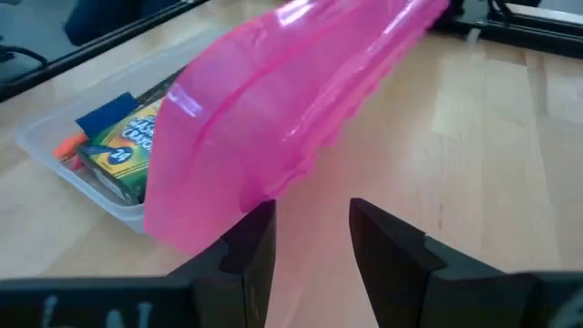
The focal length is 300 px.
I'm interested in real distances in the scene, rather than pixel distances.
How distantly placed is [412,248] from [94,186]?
0.732ft

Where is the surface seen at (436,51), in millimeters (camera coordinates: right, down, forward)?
(197, -152, 396)

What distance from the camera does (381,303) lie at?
8.7 centimetres

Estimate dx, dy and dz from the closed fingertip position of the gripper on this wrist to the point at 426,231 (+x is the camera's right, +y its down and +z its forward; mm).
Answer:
(82, 29, 93)

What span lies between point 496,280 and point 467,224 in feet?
0.63

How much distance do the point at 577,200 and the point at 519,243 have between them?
0.253 ft

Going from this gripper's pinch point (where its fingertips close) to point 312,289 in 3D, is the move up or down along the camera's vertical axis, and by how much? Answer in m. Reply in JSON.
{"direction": "down", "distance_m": 0.054}

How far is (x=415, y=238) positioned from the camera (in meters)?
0.07

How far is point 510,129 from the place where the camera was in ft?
0.94

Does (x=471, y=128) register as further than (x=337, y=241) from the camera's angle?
Yes

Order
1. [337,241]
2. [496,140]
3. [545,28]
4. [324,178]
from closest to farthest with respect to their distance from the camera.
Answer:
[337,241]
[324,178]
[496,140]
[545,28]

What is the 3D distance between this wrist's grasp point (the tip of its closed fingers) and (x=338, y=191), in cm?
11.5

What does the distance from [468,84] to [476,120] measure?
0.237ft

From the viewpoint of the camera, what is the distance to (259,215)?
8.7 centimetres

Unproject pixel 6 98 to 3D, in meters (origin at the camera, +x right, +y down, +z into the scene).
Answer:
(-0.278, -0.063, 0.285)

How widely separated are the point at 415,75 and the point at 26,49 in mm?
437

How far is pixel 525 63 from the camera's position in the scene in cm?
38.5

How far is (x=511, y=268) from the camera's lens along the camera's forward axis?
18.6cm

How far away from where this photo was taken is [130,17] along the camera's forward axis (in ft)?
1.38

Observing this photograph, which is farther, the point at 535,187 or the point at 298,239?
the point at 535,187

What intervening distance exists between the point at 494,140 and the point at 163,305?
12.45 inches

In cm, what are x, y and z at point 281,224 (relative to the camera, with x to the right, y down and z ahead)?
(-0.7, 4.1, 19.9)

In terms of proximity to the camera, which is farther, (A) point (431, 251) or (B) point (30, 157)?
(B) point (30, 157)

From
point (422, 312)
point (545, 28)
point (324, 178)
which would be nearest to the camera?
point (422, 312)

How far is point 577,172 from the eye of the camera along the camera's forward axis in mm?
249

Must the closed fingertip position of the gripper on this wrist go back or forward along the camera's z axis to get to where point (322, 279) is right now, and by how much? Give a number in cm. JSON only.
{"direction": "forward", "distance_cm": 6.4}

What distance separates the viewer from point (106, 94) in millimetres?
292
